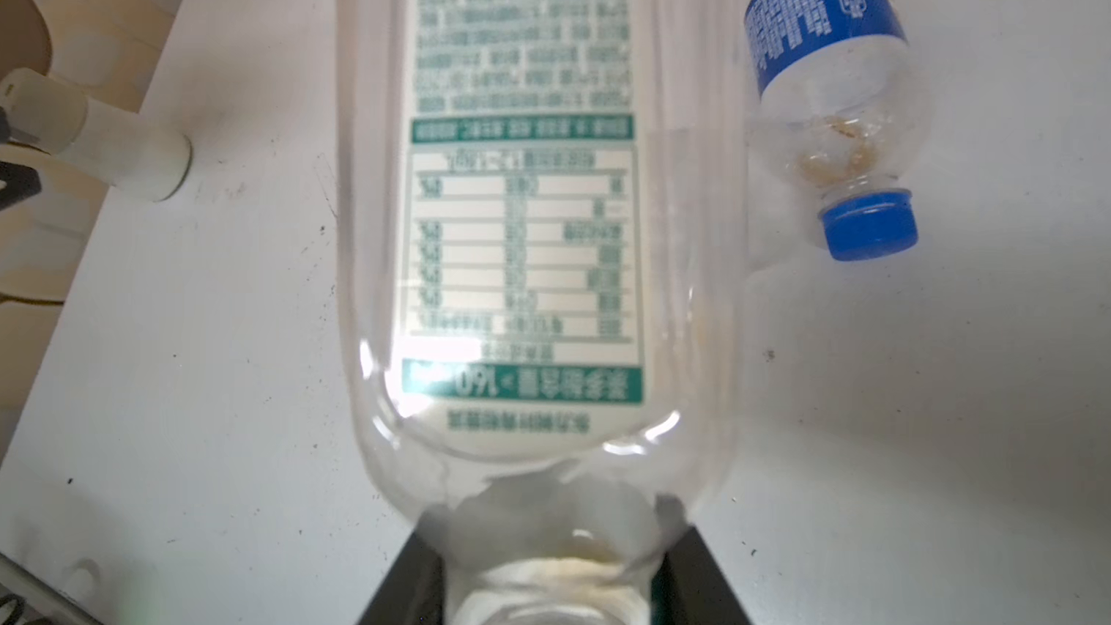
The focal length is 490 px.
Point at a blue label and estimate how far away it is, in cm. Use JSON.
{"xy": [819, 2], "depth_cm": 19.1}
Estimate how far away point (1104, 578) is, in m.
0.161
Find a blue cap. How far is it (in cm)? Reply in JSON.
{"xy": [868, 225], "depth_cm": 18.7}
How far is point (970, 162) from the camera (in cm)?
20.7
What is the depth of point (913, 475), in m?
0.187
